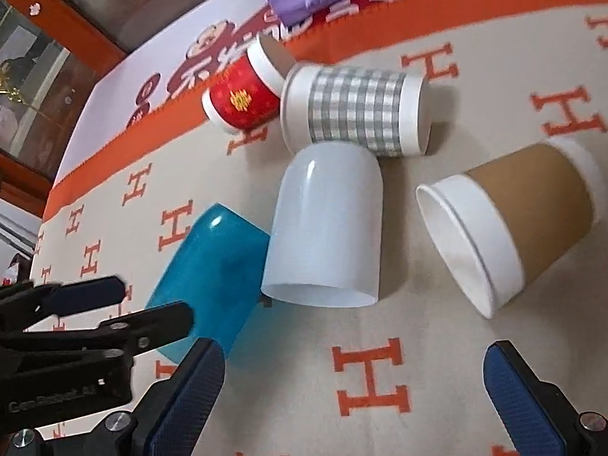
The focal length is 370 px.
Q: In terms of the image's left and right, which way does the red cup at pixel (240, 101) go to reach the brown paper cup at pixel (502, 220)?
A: right
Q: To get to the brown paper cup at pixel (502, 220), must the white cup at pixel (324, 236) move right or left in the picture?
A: right
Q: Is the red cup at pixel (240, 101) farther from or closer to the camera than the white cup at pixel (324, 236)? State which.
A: farther
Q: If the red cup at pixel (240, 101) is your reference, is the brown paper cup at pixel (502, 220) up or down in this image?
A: down
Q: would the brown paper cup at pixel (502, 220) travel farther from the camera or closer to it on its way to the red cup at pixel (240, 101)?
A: farther
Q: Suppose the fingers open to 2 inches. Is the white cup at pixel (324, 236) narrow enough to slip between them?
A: No.
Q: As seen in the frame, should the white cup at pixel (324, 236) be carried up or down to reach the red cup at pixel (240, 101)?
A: up
